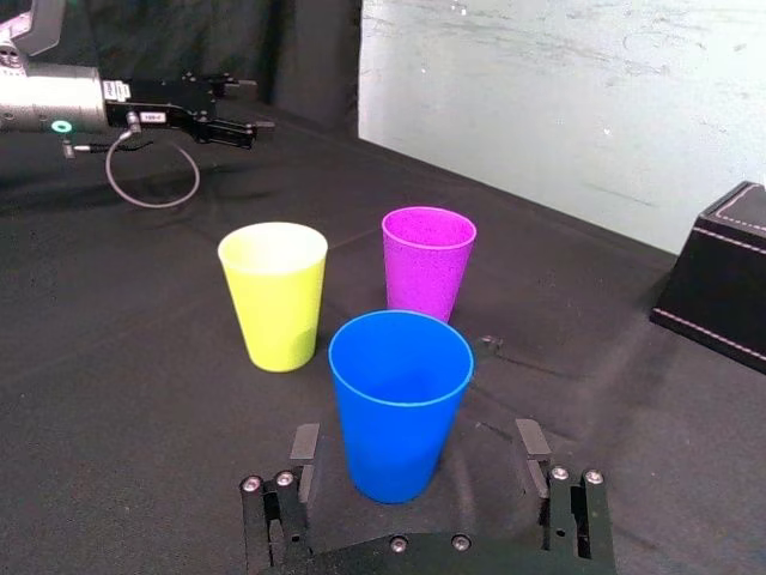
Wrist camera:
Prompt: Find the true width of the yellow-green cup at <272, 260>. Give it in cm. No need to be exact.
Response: 5

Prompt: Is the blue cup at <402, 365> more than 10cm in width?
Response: No.

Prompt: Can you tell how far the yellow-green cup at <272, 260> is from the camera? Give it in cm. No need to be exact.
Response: 31

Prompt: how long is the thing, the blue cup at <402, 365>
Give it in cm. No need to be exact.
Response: 9

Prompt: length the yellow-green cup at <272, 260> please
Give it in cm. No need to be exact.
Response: 9

